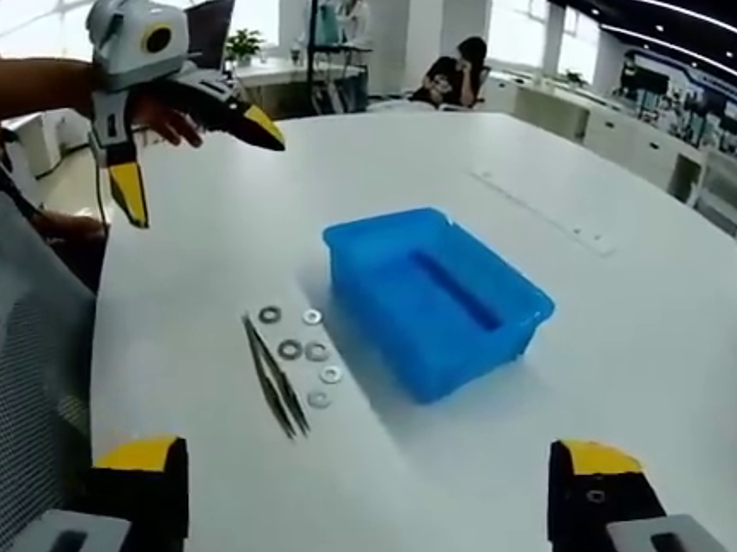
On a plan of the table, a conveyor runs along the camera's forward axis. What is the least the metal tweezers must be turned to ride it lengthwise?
31°.

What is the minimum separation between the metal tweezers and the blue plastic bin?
67 mm.

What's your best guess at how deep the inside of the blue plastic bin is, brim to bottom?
50 mm.

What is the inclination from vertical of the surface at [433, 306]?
90°.

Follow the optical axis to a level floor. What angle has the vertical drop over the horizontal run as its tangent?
37°.

